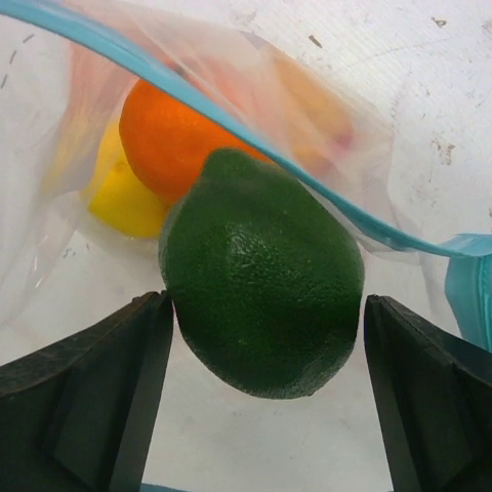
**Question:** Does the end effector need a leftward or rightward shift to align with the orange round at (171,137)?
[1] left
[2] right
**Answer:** [1] left

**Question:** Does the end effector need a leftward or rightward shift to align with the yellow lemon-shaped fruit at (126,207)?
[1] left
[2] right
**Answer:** [1] left

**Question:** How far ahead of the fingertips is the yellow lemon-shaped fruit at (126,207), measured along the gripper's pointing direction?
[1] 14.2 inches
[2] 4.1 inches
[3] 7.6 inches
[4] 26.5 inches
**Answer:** [2] 4.1 inches

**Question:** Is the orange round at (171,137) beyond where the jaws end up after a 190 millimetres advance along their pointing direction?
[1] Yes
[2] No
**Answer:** [2] No

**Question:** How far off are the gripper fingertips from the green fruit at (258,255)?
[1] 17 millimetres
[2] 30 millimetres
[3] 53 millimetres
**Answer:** [2] 30 millimetres

